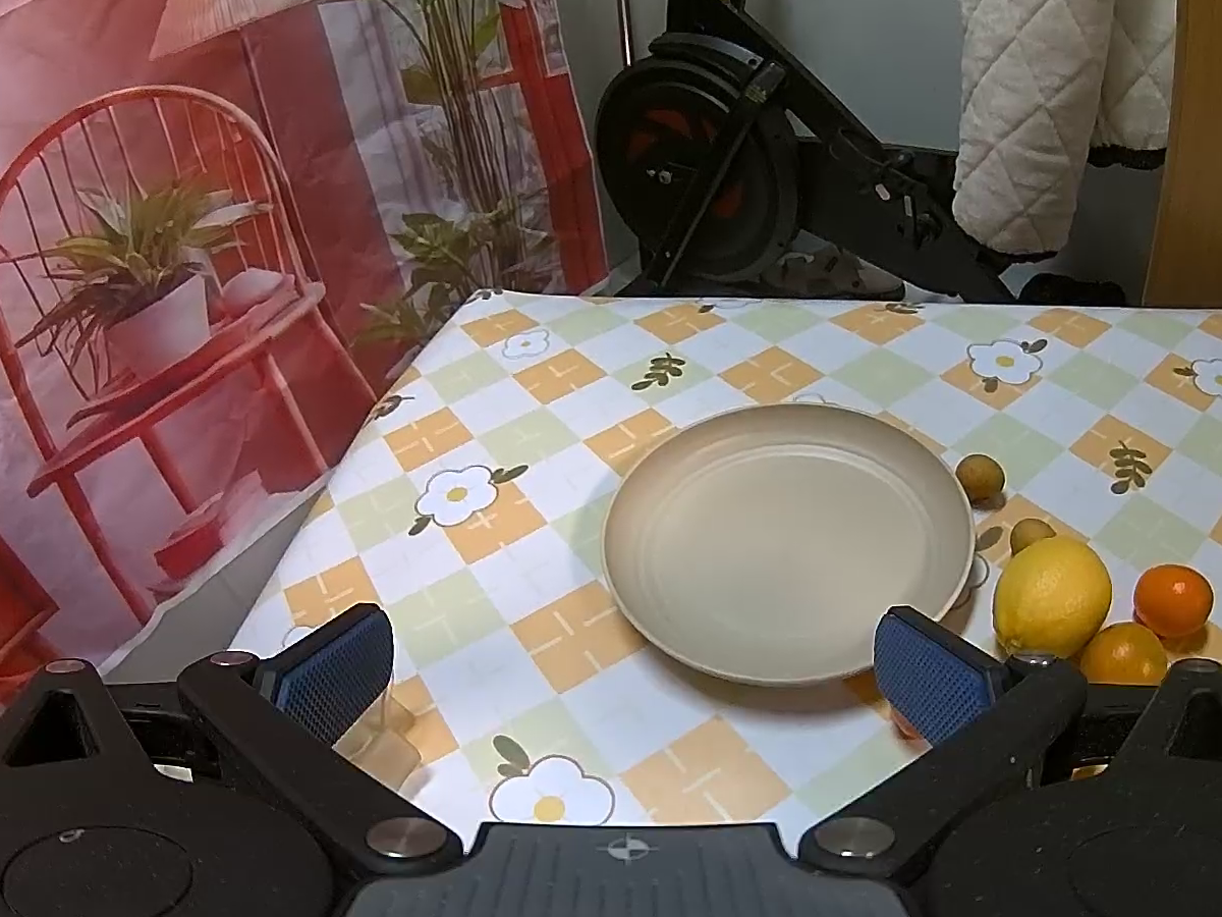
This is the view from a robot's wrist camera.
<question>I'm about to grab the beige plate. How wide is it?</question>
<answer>Around 19.3 cm.</answer>
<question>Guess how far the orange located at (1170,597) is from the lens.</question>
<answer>Around 29.4 cm.</answer>
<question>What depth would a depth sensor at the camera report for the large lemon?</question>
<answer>Around 29.6 cm.</answer>
